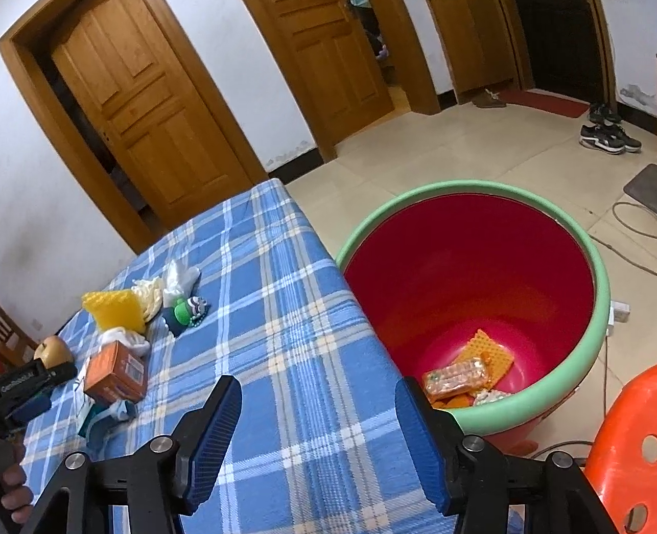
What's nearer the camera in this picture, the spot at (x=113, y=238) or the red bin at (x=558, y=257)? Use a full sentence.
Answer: Between the spot at (x=113, y=238) and the red bin at (x=558, y=257), the one that comes first in depth is the red bin at (x=558, y=257).
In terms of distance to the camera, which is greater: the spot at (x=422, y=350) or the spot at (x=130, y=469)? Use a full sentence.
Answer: Of the spot at (x=422, y=350) and the spot at (x=130, y=469), the camera is farther from the spot at (x=422, y=350).
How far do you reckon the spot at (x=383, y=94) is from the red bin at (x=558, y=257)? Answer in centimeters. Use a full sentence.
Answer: Going straight from the spot at (x=383, y=94) to the red bin at (x=558, y=257) covers 248.2 cm.
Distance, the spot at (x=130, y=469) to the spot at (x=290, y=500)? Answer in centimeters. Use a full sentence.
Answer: A string stretched from the spot at (x=130, y=469) to the spot at (x=290, y=500) would measure 11.4 cm.
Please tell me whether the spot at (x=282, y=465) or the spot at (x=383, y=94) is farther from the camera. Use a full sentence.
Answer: Of the spot at (x=282, y=465) and the spot at (x=383, y=94), the camera is farther from the spot at (x=383, y=94).
